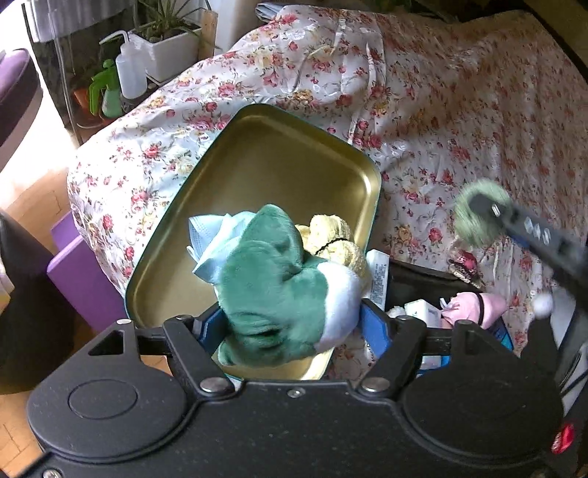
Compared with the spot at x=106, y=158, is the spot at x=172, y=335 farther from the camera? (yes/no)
No
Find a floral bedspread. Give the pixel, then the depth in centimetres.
x=423, y=121, 41 centimeters
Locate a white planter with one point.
x=165, y=47
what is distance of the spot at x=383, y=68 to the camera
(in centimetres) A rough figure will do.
~34 centimeters
